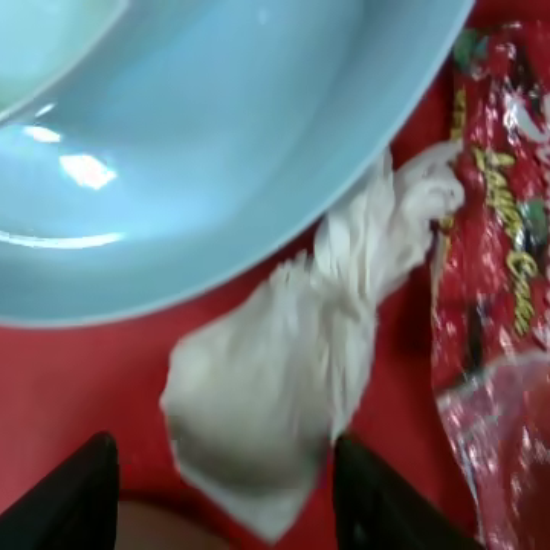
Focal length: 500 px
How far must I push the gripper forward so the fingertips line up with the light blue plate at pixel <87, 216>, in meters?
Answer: About 0.046 m.
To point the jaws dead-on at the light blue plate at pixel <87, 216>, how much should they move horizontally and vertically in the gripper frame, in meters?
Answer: Left 0.034 m and up 0.033 m.
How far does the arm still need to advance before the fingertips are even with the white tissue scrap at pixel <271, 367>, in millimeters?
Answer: About 10 mm.
